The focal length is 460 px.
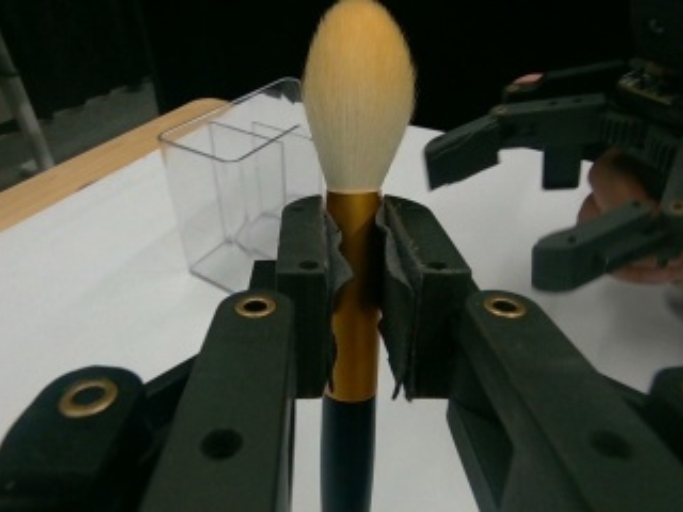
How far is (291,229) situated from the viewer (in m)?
0.094

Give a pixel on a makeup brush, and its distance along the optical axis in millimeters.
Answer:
[357,161], 100 millimeters

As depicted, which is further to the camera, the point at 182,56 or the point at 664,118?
the point at 182,56

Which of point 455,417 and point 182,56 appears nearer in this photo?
point 455,417

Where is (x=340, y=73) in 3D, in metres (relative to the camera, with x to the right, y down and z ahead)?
(0.000, -0.037, 0.095)

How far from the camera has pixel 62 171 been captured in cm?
47.0

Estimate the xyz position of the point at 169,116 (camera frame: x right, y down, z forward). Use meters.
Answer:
(-0.225, -0.182, 0.594)

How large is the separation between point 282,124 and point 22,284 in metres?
0.217

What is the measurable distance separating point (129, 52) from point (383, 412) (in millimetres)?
2529

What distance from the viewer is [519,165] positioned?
46.5 cm

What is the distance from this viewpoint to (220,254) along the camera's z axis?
0.292m

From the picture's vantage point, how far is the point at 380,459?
22.3cm

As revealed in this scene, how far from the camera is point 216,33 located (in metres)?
1.255

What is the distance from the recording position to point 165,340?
0.275 meters

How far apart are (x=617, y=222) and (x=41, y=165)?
6.258 feet

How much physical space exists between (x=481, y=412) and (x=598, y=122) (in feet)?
0.630

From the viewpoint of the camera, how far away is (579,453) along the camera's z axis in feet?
0.165

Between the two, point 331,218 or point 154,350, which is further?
point 154,350
